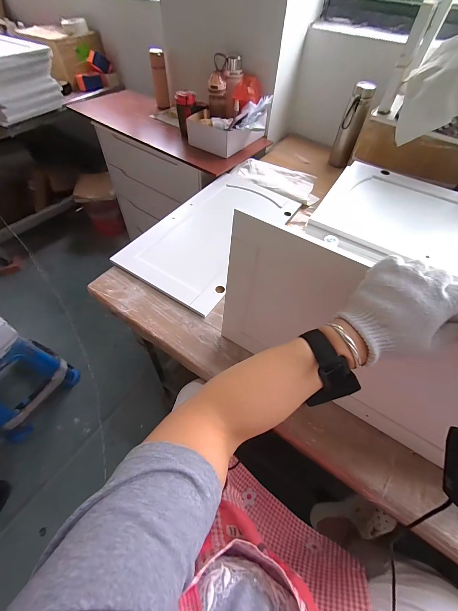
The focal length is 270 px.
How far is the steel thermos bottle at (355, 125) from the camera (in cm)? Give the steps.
Edge pixels: (368, 81), (335, 168)
Real span ≈ 36.0 cm
Span in pixels = √((368 - 335)² + (168 - 81)²) = 93 px
Depth = focal length · real span / span in pixels = 270 · 36.0 / 93 = 104.5 cm
